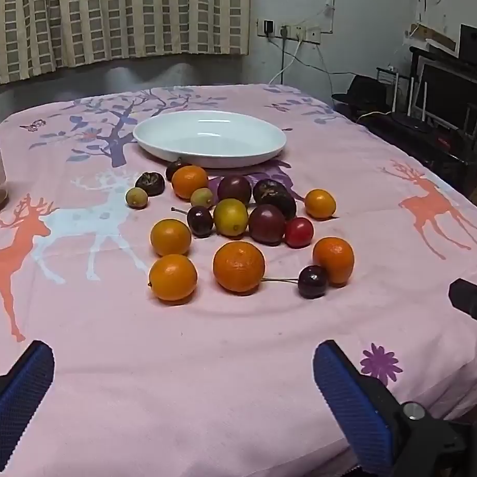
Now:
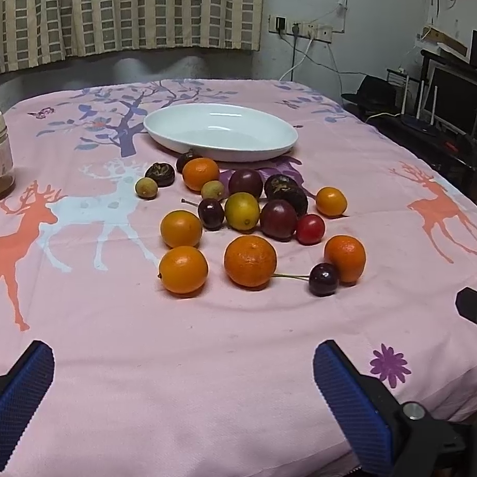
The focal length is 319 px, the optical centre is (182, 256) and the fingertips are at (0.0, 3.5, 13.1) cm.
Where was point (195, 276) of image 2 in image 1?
[184, 283]
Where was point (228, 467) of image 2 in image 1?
[222, 470]
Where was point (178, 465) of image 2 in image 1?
[173, 468]
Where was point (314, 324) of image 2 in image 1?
[305, 326]
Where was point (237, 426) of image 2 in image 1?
[231, 429]
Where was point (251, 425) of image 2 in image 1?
[245, 428]
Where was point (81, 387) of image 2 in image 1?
[77, 396]
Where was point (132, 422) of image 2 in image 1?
[127, 428]
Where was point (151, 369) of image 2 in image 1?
[144, 376]
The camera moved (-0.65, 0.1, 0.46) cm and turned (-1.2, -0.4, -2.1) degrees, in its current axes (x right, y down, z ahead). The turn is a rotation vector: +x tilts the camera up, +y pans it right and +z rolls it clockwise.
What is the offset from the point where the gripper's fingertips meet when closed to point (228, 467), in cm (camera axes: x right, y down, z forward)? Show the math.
In image 1: (222, 470)
Lens distortion: too large to triangulate
Estimated depth ~ 15.0 cm
Right of the camera ~ 2.6 cm
Down from the camera ~ 12.0 cm
From the fingertips = (right, down, depth) - fingertips = (2.6, 12.0, 15.0) - (0.0, 3.5, 13.1) = (2.6, 8.5, 1.9) cm
Between the fingers? no
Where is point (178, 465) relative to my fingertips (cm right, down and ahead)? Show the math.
In image 1: (173, 468)
Lens distortion: too large to triangulate
Estimated depth ~ 15.0 cm
Right of the camera ~ -0.2 cm
Down from the camera ~ 11.7 cm
From the fingertips = (right, down, depth) - fingertips = (-0.2, 11.7, 15.0) - (0.0, 3.5, 13.1) = (-0.2, 8.2, 1.9) cm
Between the fingers? no
